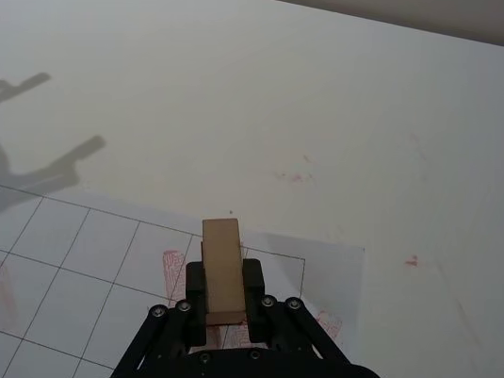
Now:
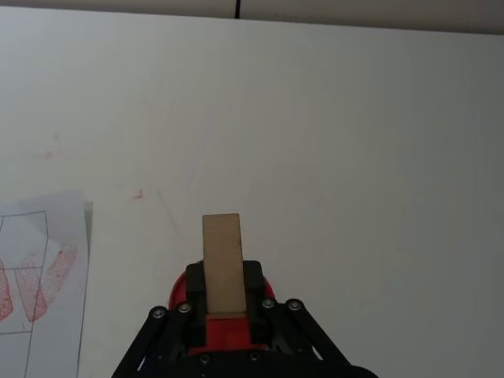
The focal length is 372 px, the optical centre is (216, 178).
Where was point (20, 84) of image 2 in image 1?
[274, 86]
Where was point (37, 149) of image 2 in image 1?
[291, 172]
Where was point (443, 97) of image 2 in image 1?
out of view
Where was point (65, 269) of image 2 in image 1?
hidden
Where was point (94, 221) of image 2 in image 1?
[360, 292]
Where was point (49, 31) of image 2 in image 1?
[307, 30]
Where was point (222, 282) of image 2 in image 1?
moved
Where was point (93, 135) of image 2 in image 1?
[359, 171]
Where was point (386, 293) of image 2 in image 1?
out of view
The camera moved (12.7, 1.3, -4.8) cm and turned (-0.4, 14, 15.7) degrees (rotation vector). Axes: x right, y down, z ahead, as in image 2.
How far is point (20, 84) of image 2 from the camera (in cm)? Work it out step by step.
Match in image 1: (274, 86)
Lens distortion: small
Corrected for the turn = (274, 86) rotated by (0.4, -14, -15.7) degrees = (156, 83)
Shift in x = 156 - 20 = 136 px
Pixels from centre = 156 - 216 = -60 px
Depth = (focal length * move right - pixels from centre * move ahead) / shift = (372 * 12.7 - (-60) * (-4.8)) / 136 = (4724.4 - 288) / 136 = 4436.4 / 136 = 32.6 cm
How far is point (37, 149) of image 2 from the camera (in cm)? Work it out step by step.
Match in image 1: (291, 172)
Lens distortion: small
Corrected for the turn = (291, 172) rotated by (0.4, -14, -15.7) degrees = (196, 162)
Shift in x = 196 - 37 = 159 px
Pixels from centre = 196 - 216 = -20 px
Depth = (focal length * move right - pixels from centre * move ahead) / shift = (372 * 12.7 - (-20) * (-4.8)) / 159 = (4724.4 - 96) / 159 = 4628.4 / 159 = 29.1 cm
